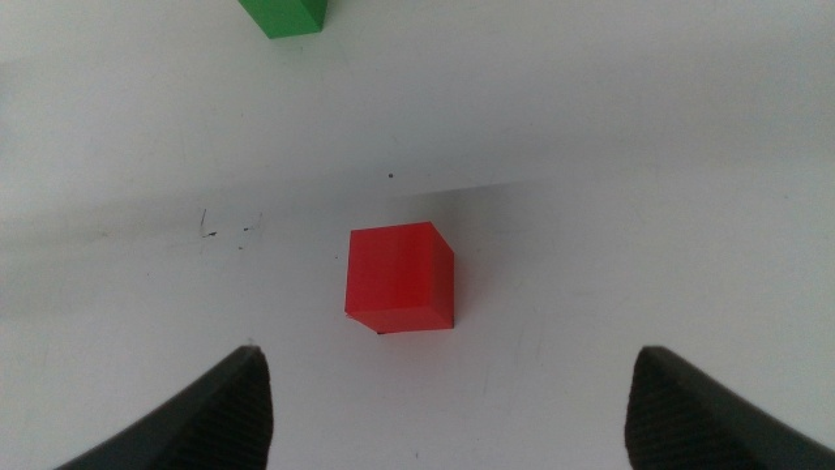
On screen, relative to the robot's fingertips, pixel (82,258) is higher.
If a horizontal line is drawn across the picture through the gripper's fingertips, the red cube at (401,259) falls above it.
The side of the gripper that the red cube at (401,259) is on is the left.
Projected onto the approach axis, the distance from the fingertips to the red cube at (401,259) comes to 19 centimeters.
